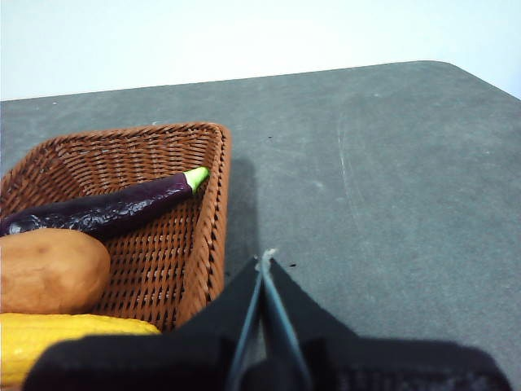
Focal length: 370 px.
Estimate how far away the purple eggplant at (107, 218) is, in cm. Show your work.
Actual size ~ 3.6 cm
Endpoints: (102, 194), (112, 235)
Size in pixels = sqrt((112 - 102)**2 + (235 - 194)**2) = 42 px
Depth = focal length * actual size / size in pixels = 370 * 3.6 / 42 = 31.7 cm
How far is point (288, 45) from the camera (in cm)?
67.5
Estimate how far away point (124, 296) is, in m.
0.267
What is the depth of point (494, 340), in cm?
22.8
